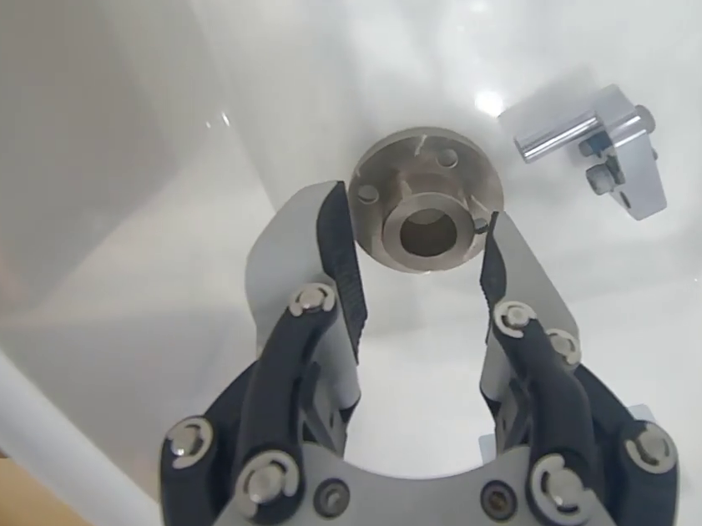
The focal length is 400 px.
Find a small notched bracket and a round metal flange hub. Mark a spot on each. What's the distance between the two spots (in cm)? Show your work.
Small notched bracket: pixel (608, 128), depth ≈ 11.6 cm
Round metal flange hub: pixel (426, 193), depth ≈ 12.9 cm
Difference in the image plane ≈ 5.5 cm
Depth difference = 12.9 - 11.6 = 1.3 cm
Total distance = √(difference in the image plane² + depth difference²) = √(5.5² + 1.3²) = 5.7 cm
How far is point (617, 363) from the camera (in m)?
0.20
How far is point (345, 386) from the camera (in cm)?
9.8
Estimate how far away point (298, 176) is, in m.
0.14
